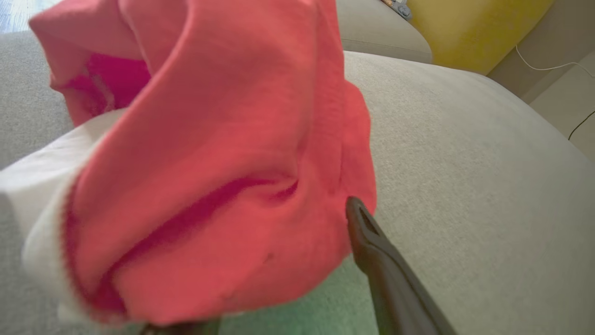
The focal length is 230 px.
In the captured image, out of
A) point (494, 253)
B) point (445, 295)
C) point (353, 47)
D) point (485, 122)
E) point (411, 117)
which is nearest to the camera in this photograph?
point (445, 295)

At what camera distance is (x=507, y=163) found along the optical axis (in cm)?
30.6

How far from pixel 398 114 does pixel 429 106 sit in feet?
0.27

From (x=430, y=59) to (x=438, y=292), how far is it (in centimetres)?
77.7

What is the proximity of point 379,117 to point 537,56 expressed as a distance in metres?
0.92

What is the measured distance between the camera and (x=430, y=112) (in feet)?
1.07

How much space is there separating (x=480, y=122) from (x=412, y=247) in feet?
1.01

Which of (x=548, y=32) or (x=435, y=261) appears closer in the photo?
(x=435, y=261)

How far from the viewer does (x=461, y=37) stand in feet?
2.28

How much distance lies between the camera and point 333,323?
0.12 meters

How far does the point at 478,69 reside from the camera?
78.4 centimetres

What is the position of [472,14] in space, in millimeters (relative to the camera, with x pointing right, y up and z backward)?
(522, 455, -663)

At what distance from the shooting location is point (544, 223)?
0.820 ft

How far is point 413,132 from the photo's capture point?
0.28 metres

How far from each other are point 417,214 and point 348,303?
0.328ft

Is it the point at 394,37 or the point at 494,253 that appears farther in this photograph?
the point at 394,37

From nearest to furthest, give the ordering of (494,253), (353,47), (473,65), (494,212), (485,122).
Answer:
(494,253)
(494,212)
(485,122)
(353,47)
(473,65)

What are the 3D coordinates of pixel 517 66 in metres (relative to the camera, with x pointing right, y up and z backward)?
(0.789, 0.360, -0.795)

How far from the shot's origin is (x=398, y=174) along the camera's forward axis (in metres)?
0.22

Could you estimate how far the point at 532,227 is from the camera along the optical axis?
237 millimetres

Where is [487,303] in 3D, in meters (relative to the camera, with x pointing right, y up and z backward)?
(0.137, -0.098, -0.161)

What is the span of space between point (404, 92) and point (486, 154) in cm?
13.7

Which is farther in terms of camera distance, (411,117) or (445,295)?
(411,117)
